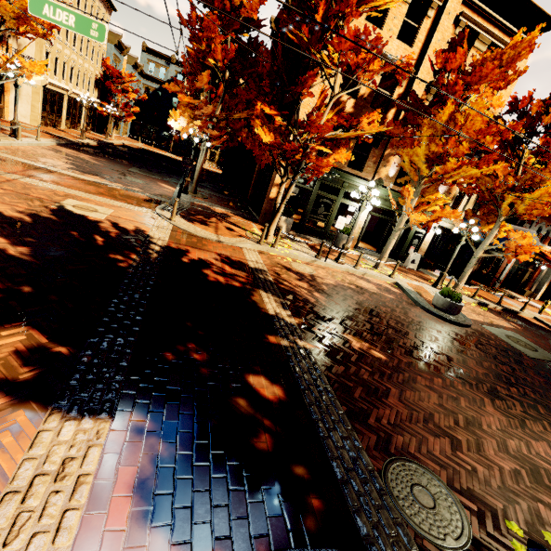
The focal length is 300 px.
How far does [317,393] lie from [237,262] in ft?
17.8

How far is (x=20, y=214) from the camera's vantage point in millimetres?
7382

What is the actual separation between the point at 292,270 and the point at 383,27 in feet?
41.0

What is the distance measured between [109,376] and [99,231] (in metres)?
5.57

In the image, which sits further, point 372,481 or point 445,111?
point 445,111

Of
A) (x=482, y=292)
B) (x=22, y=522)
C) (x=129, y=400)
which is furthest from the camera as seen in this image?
(x=482, y=292)

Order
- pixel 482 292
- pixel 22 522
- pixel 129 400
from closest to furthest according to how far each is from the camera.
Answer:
pixel 22 522, pixel 129 400, pixel 482 292

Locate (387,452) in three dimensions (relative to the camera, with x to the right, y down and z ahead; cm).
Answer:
(154, 241, 412)

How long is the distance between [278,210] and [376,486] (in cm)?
1014

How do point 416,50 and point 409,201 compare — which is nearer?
point 409,201

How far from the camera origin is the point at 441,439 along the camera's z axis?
4712mm

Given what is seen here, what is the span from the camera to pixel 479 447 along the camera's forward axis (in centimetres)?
486

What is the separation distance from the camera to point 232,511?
9.21 feet

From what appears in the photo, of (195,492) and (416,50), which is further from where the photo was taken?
(416,50)

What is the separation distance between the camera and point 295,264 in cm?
1129

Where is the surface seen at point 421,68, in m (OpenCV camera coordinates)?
(7.14, -10.15, 14.32)

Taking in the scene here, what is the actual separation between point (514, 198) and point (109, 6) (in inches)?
1663

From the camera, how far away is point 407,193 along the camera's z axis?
40.3 feet

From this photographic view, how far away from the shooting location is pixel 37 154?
47.3 feet

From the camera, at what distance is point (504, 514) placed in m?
3.80

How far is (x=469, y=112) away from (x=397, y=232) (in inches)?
208

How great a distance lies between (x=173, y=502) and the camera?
2.72 m

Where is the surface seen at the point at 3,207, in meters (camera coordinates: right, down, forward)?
(-6.79, -1.70, 7.39)
